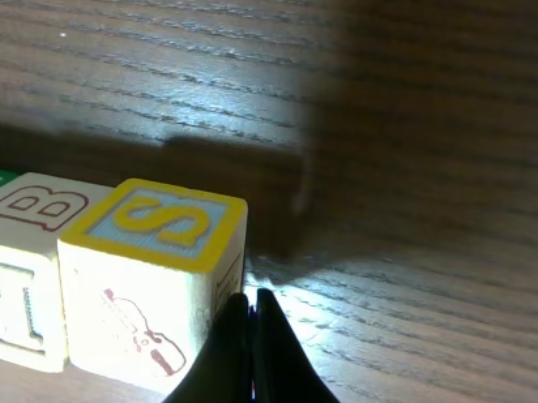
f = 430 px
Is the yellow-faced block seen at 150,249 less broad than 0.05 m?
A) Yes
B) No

A

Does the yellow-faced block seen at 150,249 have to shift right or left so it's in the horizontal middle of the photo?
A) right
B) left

A

